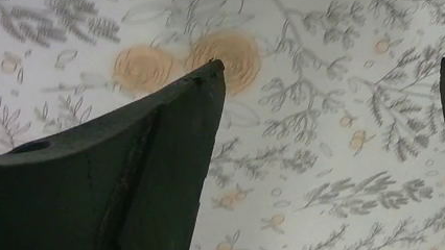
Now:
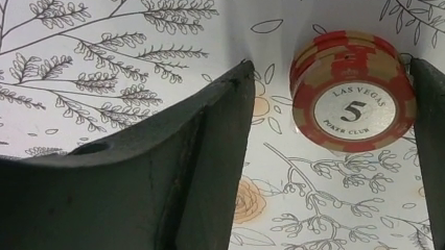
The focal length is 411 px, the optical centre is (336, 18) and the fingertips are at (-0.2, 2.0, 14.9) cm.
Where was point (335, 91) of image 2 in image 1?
out of view
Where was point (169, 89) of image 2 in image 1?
out of view
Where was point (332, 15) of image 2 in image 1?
out of view
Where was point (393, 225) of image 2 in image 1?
[356, 88]
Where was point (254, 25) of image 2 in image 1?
out of view
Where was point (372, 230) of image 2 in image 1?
[341, 96]
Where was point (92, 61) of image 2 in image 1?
out of view
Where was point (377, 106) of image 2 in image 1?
out of view
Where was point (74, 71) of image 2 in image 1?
out of view
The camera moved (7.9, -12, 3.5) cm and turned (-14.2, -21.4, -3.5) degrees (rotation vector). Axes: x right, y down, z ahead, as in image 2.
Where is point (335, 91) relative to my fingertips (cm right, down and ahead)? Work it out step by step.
In image 1: out of view, so can't triangulate
Depth ≈ 12.6 cm
Right of the camera = (x − centre x) × depth / focal length = (335 − 336) × 12.6 / 411 = 0.0 cm
Down from the camera = (y − centre y) × depth / focal length = (91 − 18) × 12.6 / 411 = 2.2 cm
Offset = (right, down, depth) − fingertips = (0.0, 2.2, 12.6) − (-0.2, 2.0, 14.9) = (0.2, 0.2, -2.3) cm
Between the fingers? maybe
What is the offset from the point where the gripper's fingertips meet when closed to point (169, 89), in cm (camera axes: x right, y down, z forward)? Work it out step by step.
In image 1: out of view, so can't triangulate
Depth ≈ 15.6 cm
Right of the camera = (x − centre x) × depth / focal length = (169 − 336) × 15.6 / 411 = -6.3 cm
Down from the camera = (y − centre y) × depth / focal length = (89 − 18) × 15.6 / 411 = 2.7 cm
Offset = (right, down, depth) − fingertips = (-6.3, 2.7, 15.6) − (-0.2, 2.0, 14.9) = (-6.1, 0.7, 0.7) cm
Between the fingers? no
